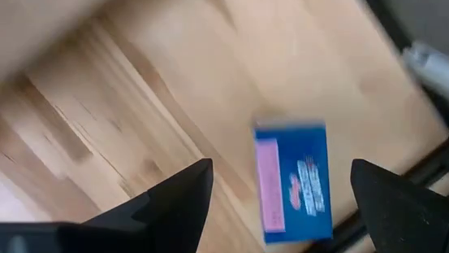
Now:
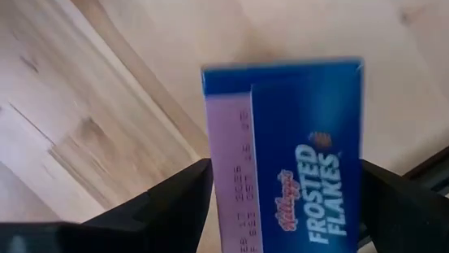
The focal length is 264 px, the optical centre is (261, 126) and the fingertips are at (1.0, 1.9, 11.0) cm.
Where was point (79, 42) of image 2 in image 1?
[149, 108]
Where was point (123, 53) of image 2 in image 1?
[177, 114]
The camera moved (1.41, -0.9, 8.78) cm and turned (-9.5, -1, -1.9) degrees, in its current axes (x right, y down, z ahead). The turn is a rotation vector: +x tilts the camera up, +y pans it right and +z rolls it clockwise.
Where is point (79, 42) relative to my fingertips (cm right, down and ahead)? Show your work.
Same point in image 1: (149, 108)
Lens distortion: small
Without the rotation = (149, 108) rotated by (9.5, 1, 1.9) degrees = (153, 60)
Disparity in x = 153 - 79 = 74 px
Pixels from centre = 153 - 261 = -108 px
Depth = (focal length * move right - pixels from centre * move ahead) / disparity = (264 * 1.41 - (-108) * 8.78) / 74 = (372.24 - (-948.24)) / 74 = 1320.48 / 74 = 17.8 cm
Right of the camera = (x - centre x) * depth / focal length = (79 - 261) * 17.8 / 264 = -12.3 cm
Down from the camera = (y - centre y) * depth / focal length = (42 - 126) * 17.8 / 264 = -5.7 cm
Offset = (right, down, depth) - fingertips = (-12.3, -5.7, 17.8) - (1.0, 1.9, 11.0) = (-13.3, -7.6, 6.8) cm
Between the fingers? no
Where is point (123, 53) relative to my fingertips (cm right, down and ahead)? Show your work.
Same point in image 1: (177, 114)
Lens distortion: small
Without the rotation = (177, 114) rotated by (9.5, 1, 1.9) degrees = (181, 67)
Disparity in x = 181 - 123 = 58 px
Pixels from centre = 181 - 261 = -80 px
Depth = (focal length * move right - pixels from centre * move ahead) / disparity = (264 * 1.41 - (-80) * 8.78) / 58 = (372.24 - (-702.4)) / 58 = 1074.64 / 58 = 18.5 cm
Right of the camera: about -9.9 cm
Down from the camera: about -5.1 cm
Offset = (right, down, depth) - fingertips = (-9.9, -5.1, 18.5) - (1.0, 1.9, 11.0) = (-10.9, -7.0, 7.5) cm
Between the fingers? no
